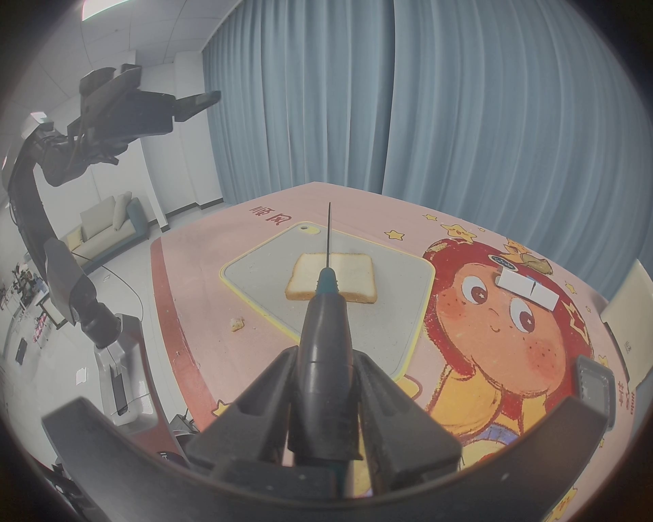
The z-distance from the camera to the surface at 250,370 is 13.0 cm.
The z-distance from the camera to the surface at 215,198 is 286.2 cm.
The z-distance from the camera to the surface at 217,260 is 25.7 cm.
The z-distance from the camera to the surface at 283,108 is 114.2 cm.
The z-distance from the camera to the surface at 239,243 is 29.8 cm.
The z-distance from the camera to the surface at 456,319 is 16.5 cm.
